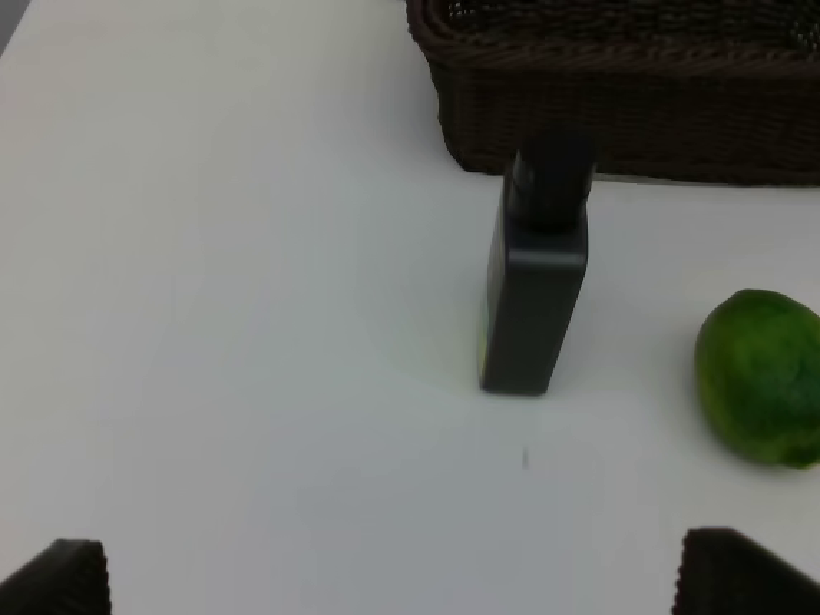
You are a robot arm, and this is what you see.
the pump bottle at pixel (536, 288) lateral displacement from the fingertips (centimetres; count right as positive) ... +6.8
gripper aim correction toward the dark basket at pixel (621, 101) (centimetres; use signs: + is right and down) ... (+13.3, -1.5)
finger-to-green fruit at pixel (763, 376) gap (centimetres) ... 30.8
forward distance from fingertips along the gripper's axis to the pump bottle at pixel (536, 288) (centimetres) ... 23.7
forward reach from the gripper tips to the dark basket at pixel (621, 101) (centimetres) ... 37.5
